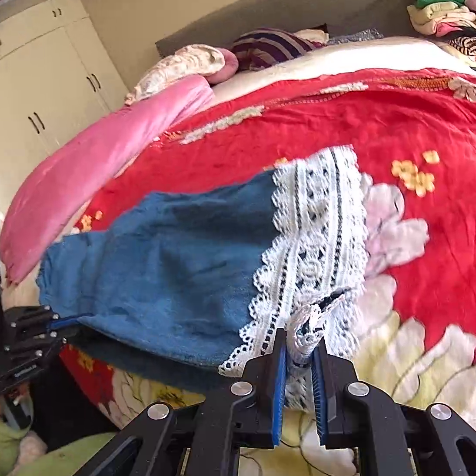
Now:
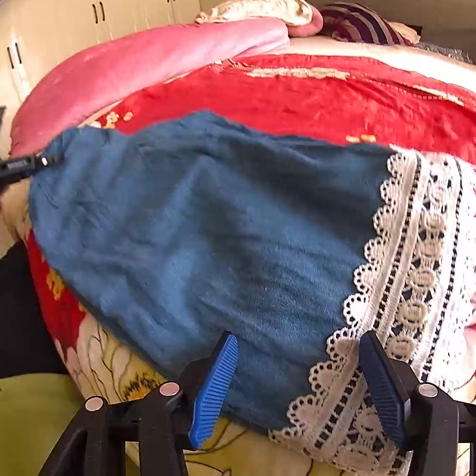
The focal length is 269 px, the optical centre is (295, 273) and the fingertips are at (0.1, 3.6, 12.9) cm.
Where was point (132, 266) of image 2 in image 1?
[132, 324]
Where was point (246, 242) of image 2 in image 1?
[199, 276]
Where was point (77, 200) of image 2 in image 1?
[81, 295]
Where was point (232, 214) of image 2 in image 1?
[186, 261]
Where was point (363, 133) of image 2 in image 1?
[277, 159]
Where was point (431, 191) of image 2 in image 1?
[310, 184]
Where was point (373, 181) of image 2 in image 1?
[267, 196]
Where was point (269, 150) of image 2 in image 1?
[198, 206]
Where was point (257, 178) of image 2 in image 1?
[196, 229]
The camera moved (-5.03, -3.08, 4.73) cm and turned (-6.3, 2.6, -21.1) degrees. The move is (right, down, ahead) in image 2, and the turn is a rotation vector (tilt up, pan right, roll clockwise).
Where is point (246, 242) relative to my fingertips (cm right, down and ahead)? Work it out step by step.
Match in image 1: (199, 276)
Lens distortion: too large to triangulate
Depth ≈ 15.2 cm
Right of the camera = (x - centre x) · depth / focal length = (246 - 295) · 15.2 / 269 = -2.8 cm
Down from the camera = (y - centre y) · depth / focal length = (242 - 273) · 15.2 / 269 = -1.8 cm
Offset = (right, down, depth) - fingertips = (-2.8, -1.8, 15.2) - (0.1, 3.6, 12.9) = (-2.9, -5.4, 2.3) cm
Between the fingers? no
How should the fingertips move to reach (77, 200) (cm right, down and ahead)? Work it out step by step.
Match in image 1: (81, 295)
Lens distortion: too large to triangulate
Depth ≈ 20.5 cm
Right of the camera ≈ -23.0 cm
Down from the camera ≈ -7.7 cm
Offset = (right, down, depth) - fingertips = (-23.0, -7.7, 20.5) - (0.1, 3.6, 12.9) = (-23.1, -11.3, 7.6) cm
Between the fingers? no
